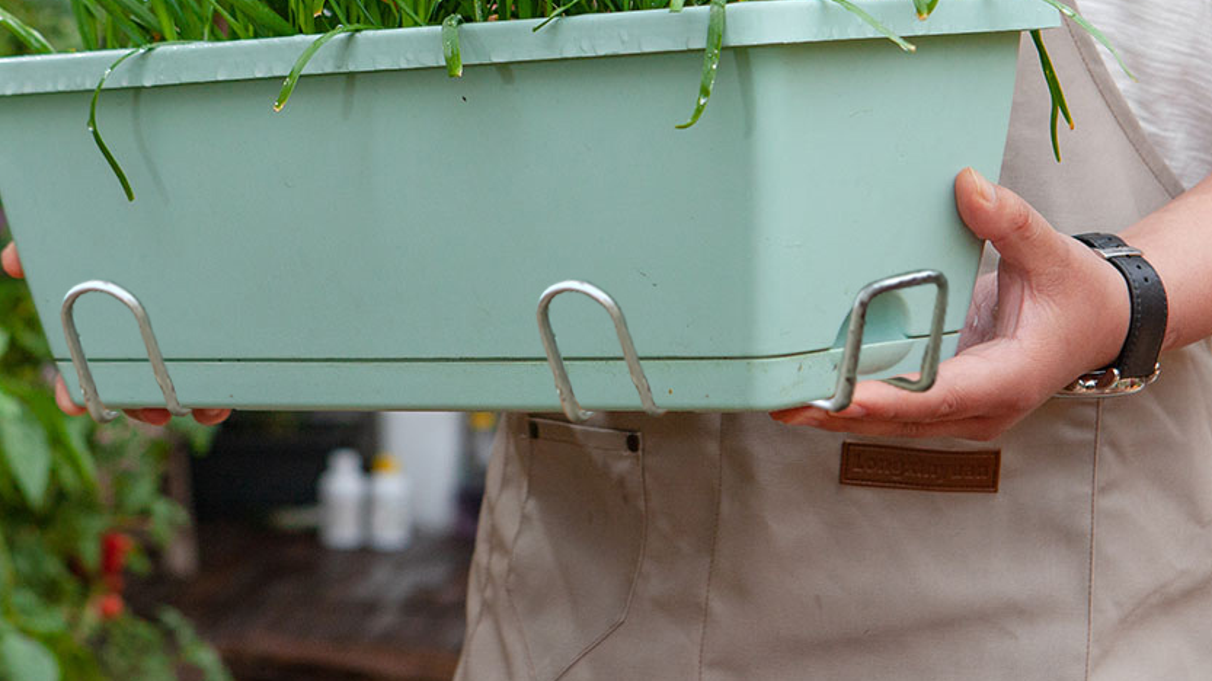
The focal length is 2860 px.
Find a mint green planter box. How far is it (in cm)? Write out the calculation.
Location: (508, 204)
Edge pixels: (12, 227), (994, 172)
Size in pixels = sqrt((994 - 12)**2 + (227 - 172)**2) = 984 px
Actual size ~ 38.2 cm
Depth = focal length * actual size / size in pixels = 2860 * 38.2 / 984 = 111.0 cm
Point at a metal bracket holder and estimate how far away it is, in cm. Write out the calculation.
Location: (144, 339)
Edge pixels: (72, 287), (175, 416)
Size in pixels = sqrt((175 - 72)**2 + (416 - 287)**2) = 165 px
Actual size ~ 6.9 cm
Depth = focal length * actual size / size in pixels = 2860 * 6.9 / 165 = 119.6 cm
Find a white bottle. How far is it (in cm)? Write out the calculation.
Location: (342, 501)
Edge pixels: (342, 547), (344, 448)
Size in pixels = sqrt((344 - 342)**2 + (547 - 448)**2) = 99 px
Actual size ~ 15.2 cm
Depth = focal length * actual size / size in pixels = 2860 * 15.2 / 99 = 439.1 cm
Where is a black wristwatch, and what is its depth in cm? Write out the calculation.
Location: (1141, 323)
Edge pixels: (1123, 396), (1132, 249)
Size in pixels = sqrt((1132 - 1123)**2 + (396 - 249)**2) = 147 px
Actual size ~ 6.1 cm
Depth = focal length * actual size / size in pixels = 2860 * 6.1 / 147 = 118.7 cm
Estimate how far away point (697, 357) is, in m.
1.08
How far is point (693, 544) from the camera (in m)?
1.35
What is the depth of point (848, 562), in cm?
132.1
